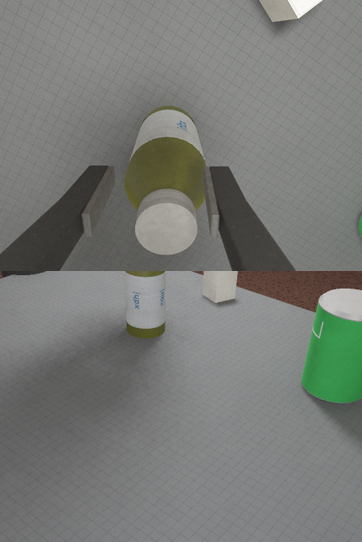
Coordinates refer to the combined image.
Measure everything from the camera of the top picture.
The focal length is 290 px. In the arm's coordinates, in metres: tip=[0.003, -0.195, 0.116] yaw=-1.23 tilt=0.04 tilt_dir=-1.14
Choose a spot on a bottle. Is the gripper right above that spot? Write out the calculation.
Bottle: at (166, 181)
Spot straight below the gripper: (165, 103)
Error right in the image ≈ 0.003 m
Error up in the image ≈ -0.013 m
Image right, in the arm's axes = (cos(yaw), sin(yaw)) = (cos(-1.23), sin(-1.23)) = (0.334, -0.942)
Image up, in the arm's axes = (-sin(yaw), cos(yaw)) = (0.942, 0.334)
Move = error right · image right + error up · image up = 0.003 · (0.334, -0.942) + (-0.013) · (0.942, 0.334) = (-0.011, -0.007) m
Target = tip + move = (0.003, -0.195) + (-0.011, -0.007) = (-0.008, -0.202) m
Length of the move = √((-0.011)² + (-0.007)²) = 0.013 m
Lined up (within 0.02 m)? 0.013 < 0.02, so yes
